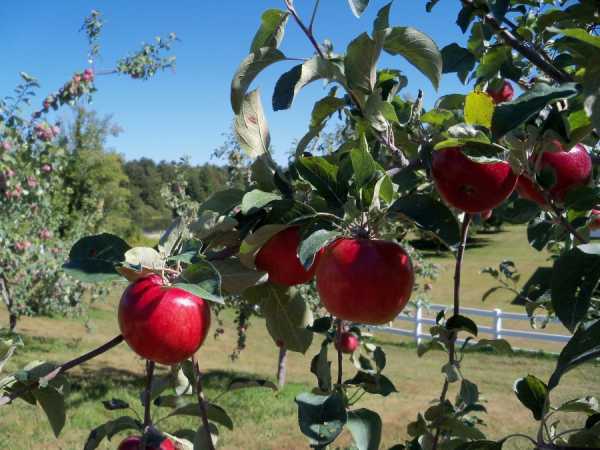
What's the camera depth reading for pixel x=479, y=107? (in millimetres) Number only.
716
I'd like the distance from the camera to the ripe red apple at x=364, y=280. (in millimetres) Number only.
714
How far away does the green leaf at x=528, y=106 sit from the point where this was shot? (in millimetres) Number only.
668
